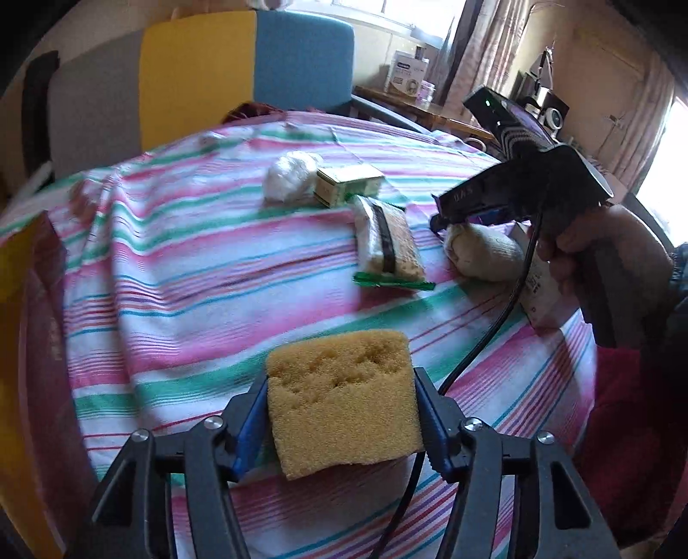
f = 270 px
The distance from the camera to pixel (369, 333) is 0.112 metres.
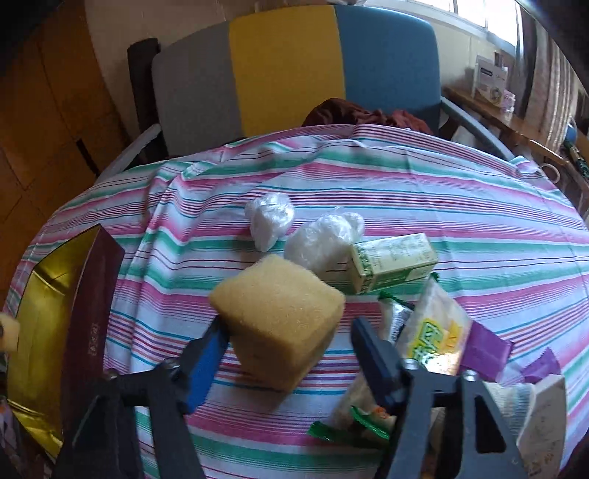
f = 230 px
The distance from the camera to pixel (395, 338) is 0.126 metres.
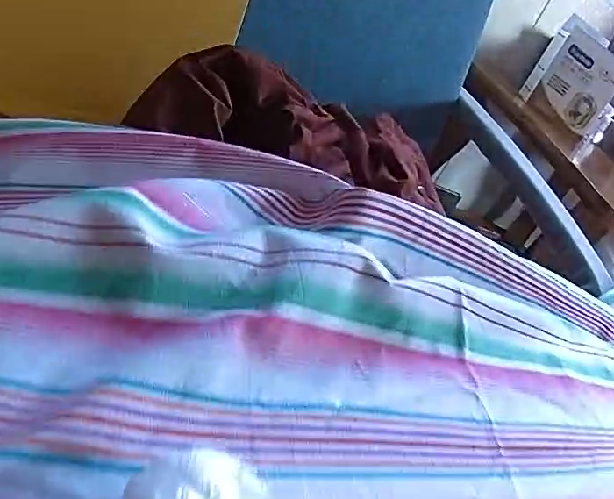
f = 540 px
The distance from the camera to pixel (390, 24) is 0.753 metres.
